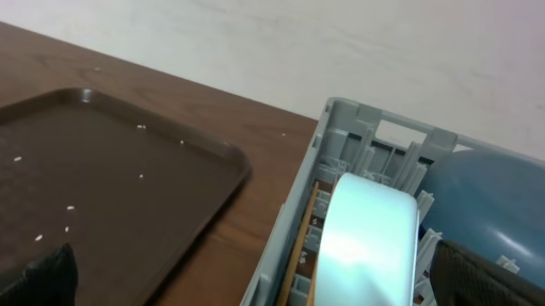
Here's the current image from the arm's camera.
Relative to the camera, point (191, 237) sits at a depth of 31.7 cm.
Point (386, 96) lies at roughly 58.5 cm from the camera.
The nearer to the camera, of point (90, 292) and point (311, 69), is point (90, 292).
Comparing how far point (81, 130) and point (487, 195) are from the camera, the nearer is point (487, 195).
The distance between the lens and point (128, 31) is 63.0 cm.
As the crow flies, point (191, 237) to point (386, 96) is 41.4 cm.
